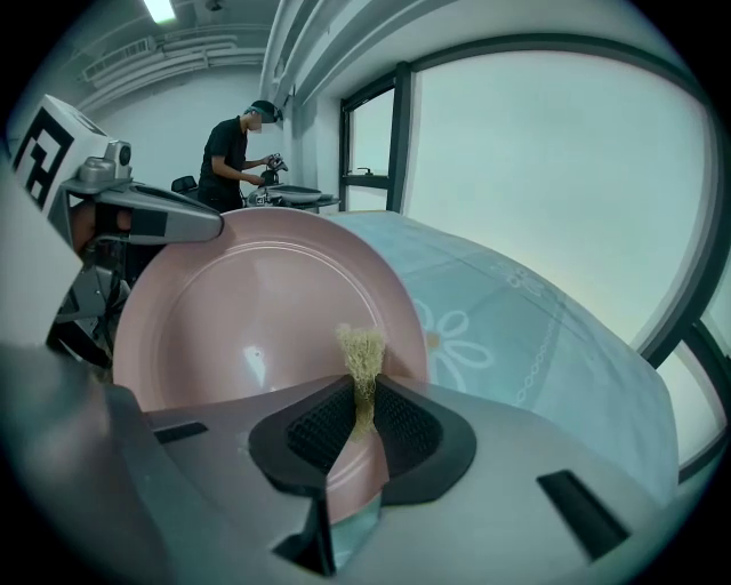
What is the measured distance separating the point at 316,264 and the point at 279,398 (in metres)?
0.12

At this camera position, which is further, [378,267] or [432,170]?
[432,170]

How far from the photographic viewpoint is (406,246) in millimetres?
468

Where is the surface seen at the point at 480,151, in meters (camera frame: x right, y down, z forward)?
(0.577, -0.690, 0.633)

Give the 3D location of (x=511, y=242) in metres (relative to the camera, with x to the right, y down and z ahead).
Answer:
(0.700, -0.221, 0.670)

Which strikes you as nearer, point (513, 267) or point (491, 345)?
point (491, 345)

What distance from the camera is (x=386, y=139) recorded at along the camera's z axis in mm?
1119

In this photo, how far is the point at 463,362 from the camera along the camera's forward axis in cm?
17.8

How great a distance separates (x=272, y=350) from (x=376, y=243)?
39.2 centimetres

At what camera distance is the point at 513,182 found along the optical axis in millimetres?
566

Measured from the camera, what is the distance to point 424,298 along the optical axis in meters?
0.28

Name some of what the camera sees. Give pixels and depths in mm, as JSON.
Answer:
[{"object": "sponge", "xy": [363, 352], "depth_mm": 110}]

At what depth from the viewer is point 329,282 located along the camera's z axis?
0.530 ft

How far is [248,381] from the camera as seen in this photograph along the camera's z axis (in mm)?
135

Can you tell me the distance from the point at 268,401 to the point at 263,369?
95 mm

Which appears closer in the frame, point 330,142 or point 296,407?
point 296,407

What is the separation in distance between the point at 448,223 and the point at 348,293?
102.9cm

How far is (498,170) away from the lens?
60.2 centimetres
